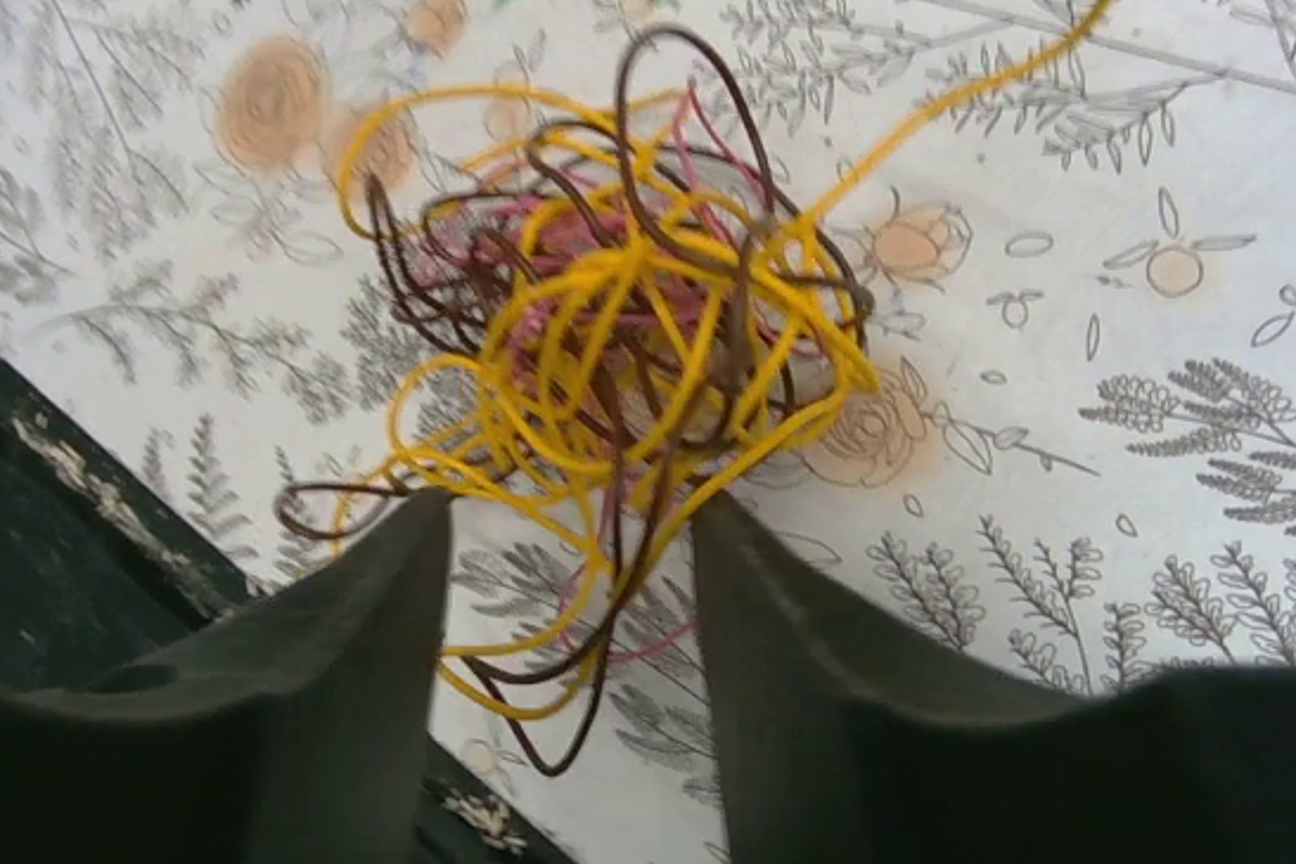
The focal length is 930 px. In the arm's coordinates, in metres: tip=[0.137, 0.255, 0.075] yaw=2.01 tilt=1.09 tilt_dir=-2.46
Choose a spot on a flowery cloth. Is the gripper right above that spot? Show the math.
Flowery cloth: pixel (112, 36)
Going straight down, the gripper lands at: (690, 521)
Gap right in the image ≈ -0.190 m
Gap up in the image ≈ 0.158 m
Image right, in the arm's axes = (cos(yaw), sin(yaw)) = (cos(2.01), sin(2.01)) = (-0.425, 0.905)
Image up, in the arm's axes = (-sin(yaw), cos(yaw)) = (-0.905, -0.425)
Move = gap right × image right + gap up × image up = -0.190 × (-0.425, 0.905) + 0.158 × (-0.905, -0.425) = (-0.062, -0.239) m
New position = tip + move = (0.137, 0.255) + (-0.062, -0.239) = (0.075, 0.016) m
Distance to move = √((-0.062)² + (-0.239)²) = 0.247 m
Lined up (within 0.02 m)? 0.247 ≥ 0.02, so no
